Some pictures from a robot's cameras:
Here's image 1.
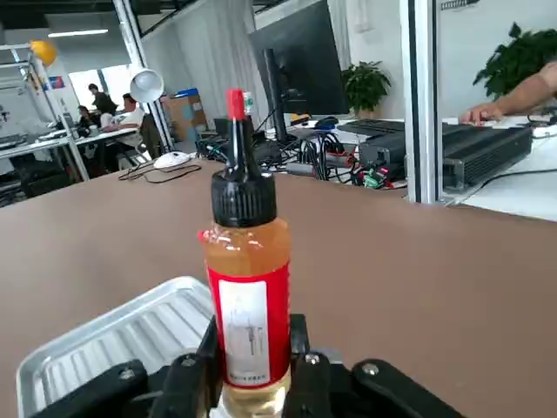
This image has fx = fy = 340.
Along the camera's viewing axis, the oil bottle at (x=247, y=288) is 4.3 inches out.
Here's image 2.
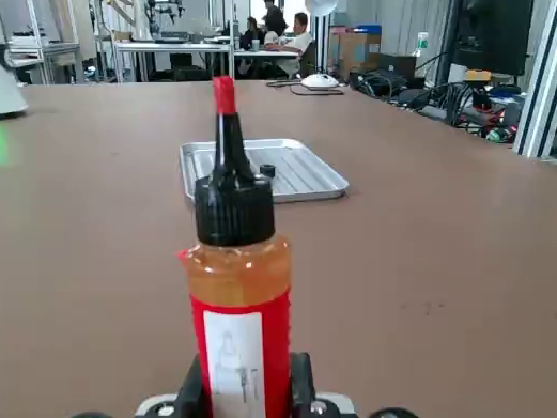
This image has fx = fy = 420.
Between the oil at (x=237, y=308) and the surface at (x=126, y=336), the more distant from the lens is the surface at (x=126, y=336).
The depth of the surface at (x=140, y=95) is 50.1 inches.
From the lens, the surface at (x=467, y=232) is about 16.7 inches away.
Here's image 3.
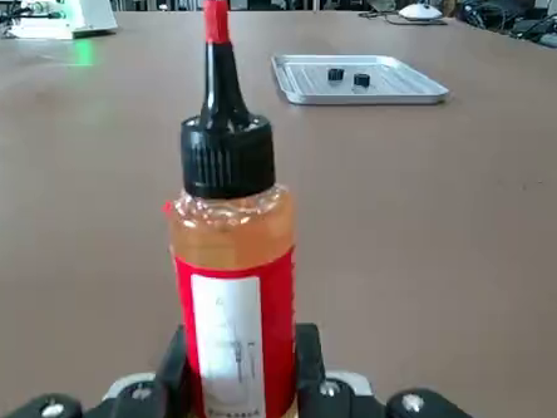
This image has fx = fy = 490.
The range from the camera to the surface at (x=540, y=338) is 8.4 inches.
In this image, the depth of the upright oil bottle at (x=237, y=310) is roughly 4.6 inches.
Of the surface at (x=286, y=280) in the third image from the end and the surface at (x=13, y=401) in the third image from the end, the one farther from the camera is the surface at (x=13, y=401) in the third image from the end.
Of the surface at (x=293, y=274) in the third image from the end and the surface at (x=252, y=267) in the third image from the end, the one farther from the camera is the surface at (x=293, y=274) in the third image from the end.
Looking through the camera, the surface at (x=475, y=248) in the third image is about 11.0 inches away.
